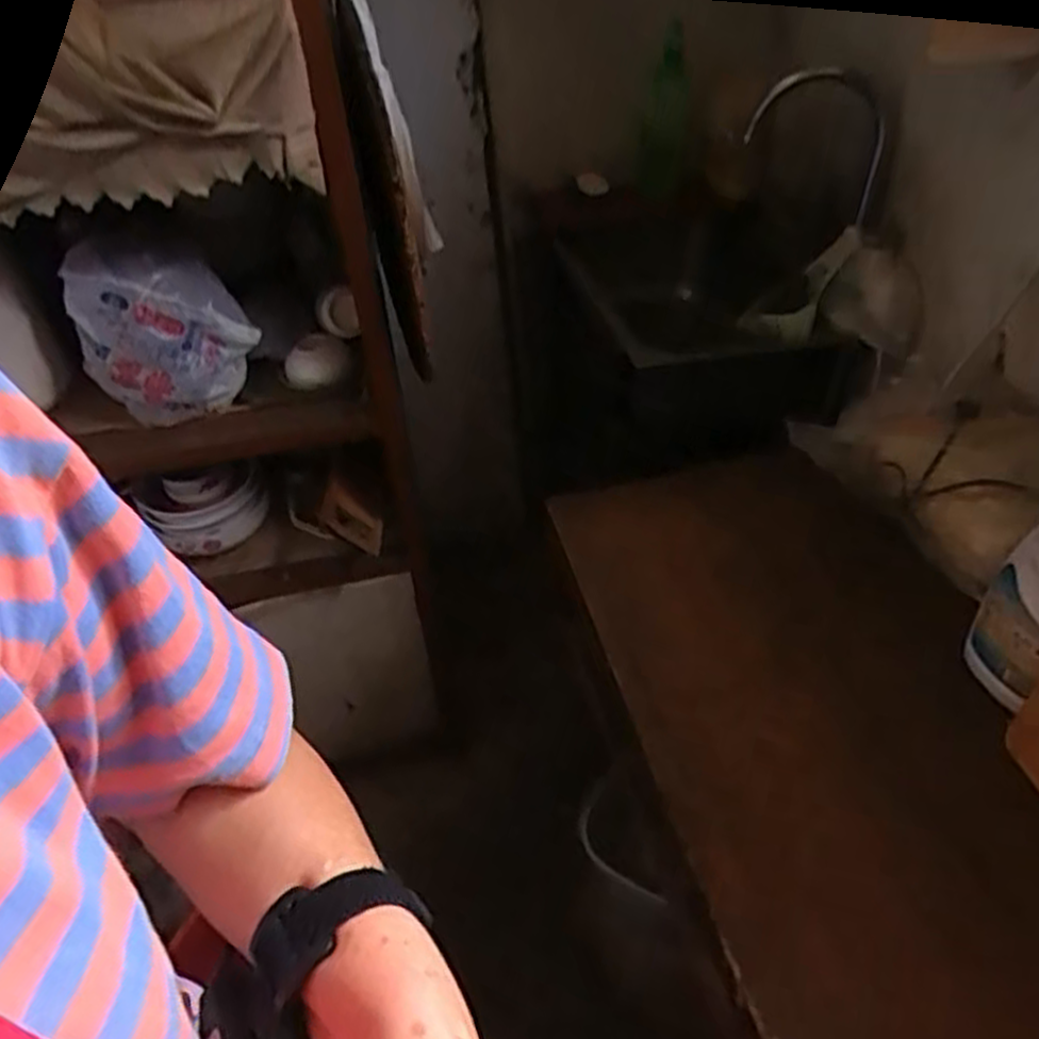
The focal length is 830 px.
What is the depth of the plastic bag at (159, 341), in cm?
96.2
